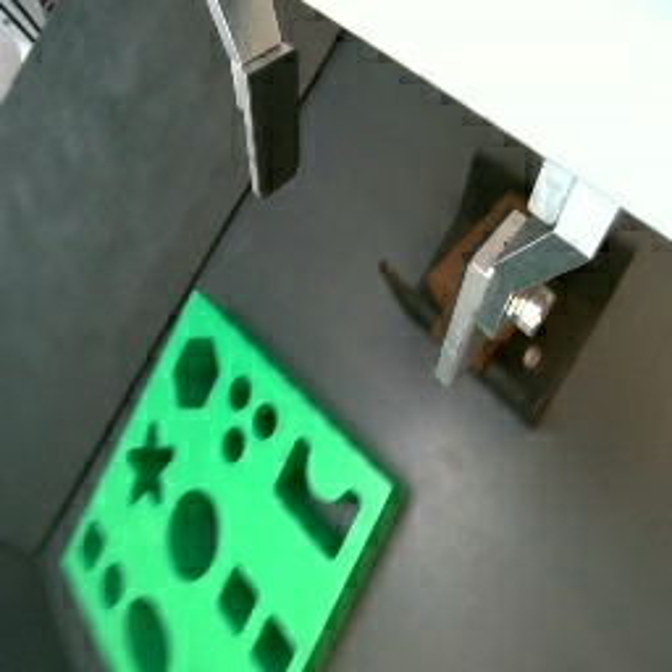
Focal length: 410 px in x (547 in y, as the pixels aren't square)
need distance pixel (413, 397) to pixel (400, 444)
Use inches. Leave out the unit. 1.2
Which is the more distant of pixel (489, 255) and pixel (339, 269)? pixel (339, 269)
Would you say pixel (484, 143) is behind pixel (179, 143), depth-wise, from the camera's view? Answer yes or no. No
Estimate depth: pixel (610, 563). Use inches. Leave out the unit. 10.2
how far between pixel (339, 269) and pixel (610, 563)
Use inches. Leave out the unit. 10.3
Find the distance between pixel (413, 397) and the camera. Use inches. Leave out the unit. 13.0
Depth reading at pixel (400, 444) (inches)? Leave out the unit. 12.9
